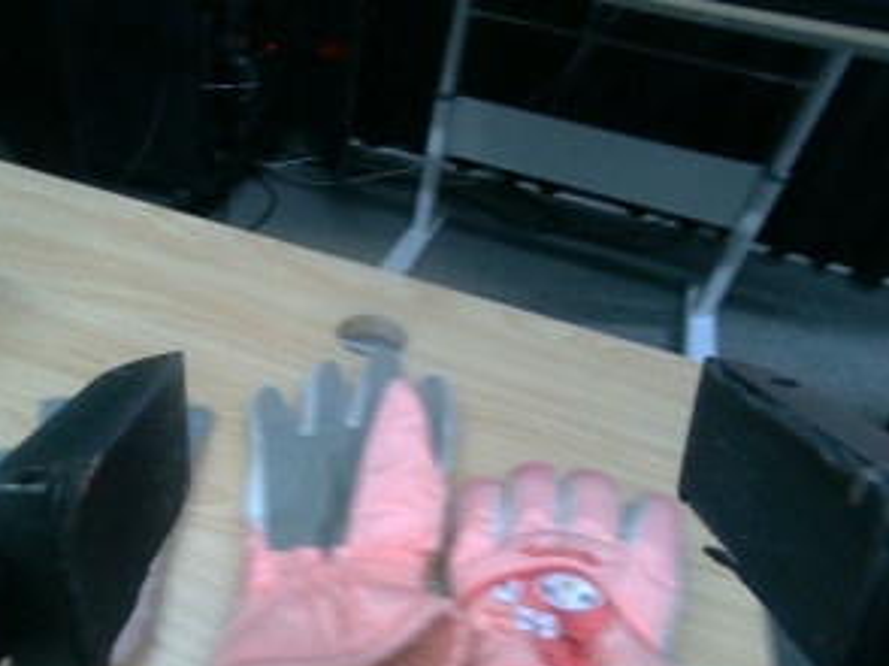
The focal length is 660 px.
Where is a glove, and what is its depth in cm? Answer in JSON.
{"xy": [566, 576], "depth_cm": 27.4}
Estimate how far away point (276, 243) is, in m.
0.545
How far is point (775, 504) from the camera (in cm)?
7.7
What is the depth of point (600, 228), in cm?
195.7
